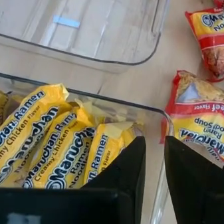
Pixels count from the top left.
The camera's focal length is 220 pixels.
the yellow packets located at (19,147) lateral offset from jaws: Left: 11.8 cm
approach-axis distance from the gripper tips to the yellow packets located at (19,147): 7.9 cm
